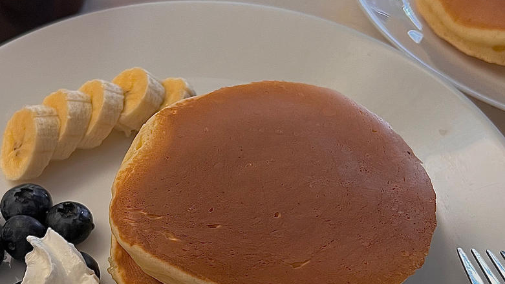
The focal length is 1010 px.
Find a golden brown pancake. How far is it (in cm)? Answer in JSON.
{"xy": [275, 202], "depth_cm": 37.7}
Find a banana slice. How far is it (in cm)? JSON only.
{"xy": [29, 142], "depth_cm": 42.6}
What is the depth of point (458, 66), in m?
0.467
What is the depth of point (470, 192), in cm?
41.5
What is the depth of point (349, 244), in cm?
37.1
